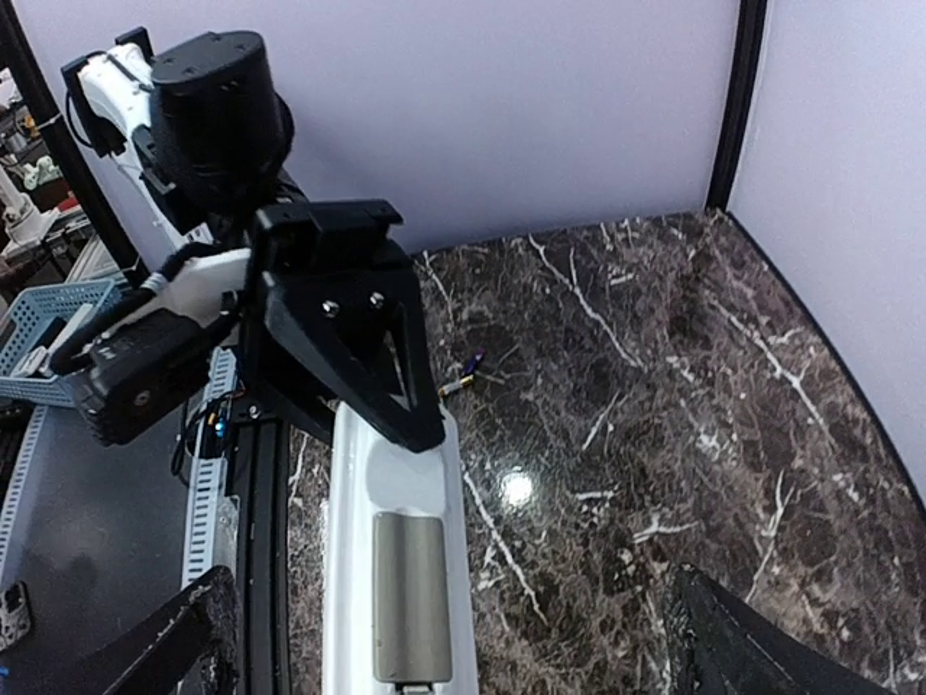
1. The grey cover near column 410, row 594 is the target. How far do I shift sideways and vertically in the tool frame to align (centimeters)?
Left: 1.3 cm, down: 4.0 cm.
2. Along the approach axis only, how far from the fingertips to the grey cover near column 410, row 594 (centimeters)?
3.1 cm.
